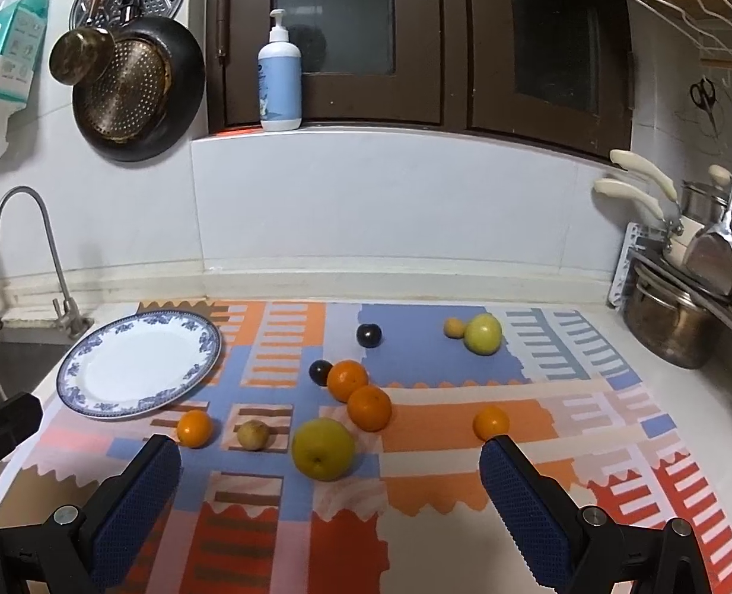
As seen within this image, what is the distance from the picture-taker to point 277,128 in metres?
0.466

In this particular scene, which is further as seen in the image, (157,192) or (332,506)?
(157,192)

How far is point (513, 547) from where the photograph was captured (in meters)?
0.207

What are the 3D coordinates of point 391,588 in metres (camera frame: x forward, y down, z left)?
(0.181, 0.187, -0.022)

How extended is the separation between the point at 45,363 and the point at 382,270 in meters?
0.537

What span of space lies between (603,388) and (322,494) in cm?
36.0

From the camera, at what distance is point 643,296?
0.471 m

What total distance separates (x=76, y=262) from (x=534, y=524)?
2.359 ft

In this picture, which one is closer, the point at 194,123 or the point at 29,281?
the point at 194,123

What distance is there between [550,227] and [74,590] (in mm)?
644

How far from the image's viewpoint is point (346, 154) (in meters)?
0.479

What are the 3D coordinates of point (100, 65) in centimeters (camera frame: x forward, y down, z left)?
(32.5, -33.2, 34.6)

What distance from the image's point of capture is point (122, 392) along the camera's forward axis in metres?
0.327

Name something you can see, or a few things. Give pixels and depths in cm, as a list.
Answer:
- green fruit [483,334]: 42.3 cm
- small brownish fruit [253,433]: 27.8 cm
- empty blue-rimmed white plate [85,374]: 34.3 cm
- big yellow fruit [322,447]: 25.1 cm

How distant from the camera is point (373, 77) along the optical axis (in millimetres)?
491

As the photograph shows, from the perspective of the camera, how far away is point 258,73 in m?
0.471

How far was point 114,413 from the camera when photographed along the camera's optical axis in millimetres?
286
